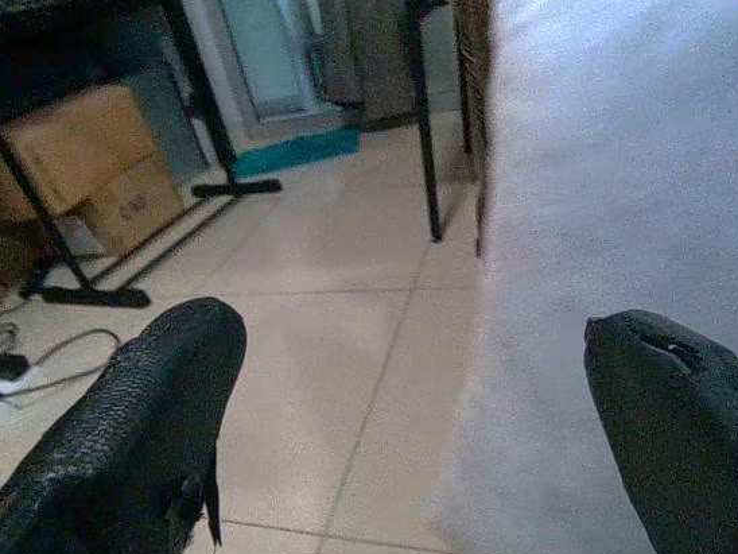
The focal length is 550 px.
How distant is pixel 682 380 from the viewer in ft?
0.238

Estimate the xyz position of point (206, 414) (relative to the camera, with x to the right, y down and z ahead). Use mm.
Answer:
(-24, 20, 81)

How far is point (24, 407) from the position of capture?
1.066m

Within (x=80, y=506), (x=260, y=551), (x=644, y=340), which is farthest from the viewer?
(x=260, y=551)

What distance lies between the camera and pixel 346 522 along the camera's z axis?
719mm

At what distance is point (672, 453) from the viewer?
7.5cm

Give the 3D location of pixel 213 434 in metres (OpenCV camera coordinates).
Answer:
(-0.024, 0.024, 0.083)

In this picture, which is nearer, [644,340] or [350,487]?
[644,340]

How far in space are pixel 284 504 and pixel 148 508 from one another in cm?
76.2

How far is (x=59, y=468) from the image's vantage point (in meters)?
0.057

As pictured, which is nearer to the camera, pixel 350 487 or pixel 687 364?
pixel 687 364

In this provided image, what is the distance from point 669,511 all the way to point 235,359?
7.1 cm

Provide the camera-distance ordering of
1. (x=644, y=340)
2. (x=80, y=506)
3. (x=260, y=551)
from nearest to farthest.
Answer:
(x=80, y=506), (x=644, y=340), (x=260, y=551)

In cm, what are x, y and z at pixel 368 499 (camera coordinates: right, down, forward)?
(0.0, 30.4, 74.1)

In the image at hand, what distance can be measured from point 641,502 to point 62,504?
0.080 m

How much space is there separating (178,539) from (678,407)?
0.070m

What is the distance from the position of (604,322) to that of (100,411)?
7.9cm

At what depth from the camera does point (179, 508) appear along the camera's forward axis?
0.071 m

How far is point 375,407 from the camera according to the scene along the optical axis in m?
0.870

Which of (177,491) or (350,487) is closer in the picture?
(177,491)

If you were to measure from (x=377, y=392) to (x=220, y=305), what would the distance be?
823 millimetres

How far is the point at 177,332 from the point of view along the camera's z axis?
0.078m

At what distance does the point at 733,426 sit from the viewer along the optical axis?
6.4 cm
